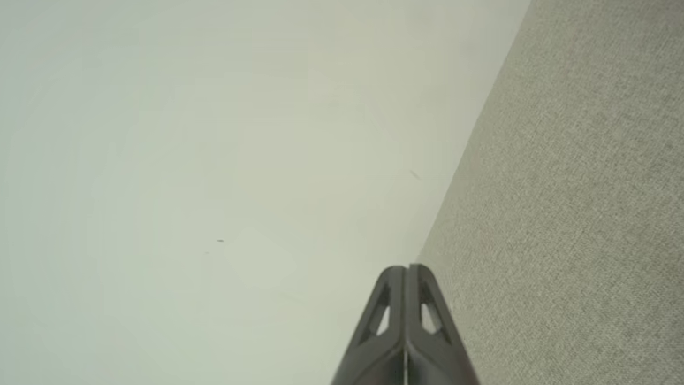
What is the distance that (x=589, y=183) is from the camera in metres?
0.223

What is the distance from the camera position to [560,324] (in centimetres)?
20.8

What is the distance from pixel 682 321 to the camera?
0.465 ft

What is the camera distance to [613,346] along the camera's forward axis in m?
0.169

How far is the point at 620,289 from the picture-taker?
6.94 inches

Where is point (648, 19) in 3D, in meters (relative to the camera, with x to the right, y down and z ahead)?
(0.162, -0.093, 0.221)

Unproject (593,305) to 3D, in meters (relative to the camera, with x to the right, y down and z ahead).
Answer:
(0.122, 0.054, 0.190)

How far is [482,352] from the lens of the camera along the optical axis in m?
0.275

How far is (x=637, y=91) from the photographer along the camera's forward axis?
0.690ft

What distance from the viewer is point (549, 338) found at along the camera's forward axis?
0.699ft

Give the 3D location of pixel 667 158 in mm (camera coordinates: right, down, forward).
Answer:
(145, -17, 177)

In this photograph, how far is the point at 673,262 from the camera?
0.155m
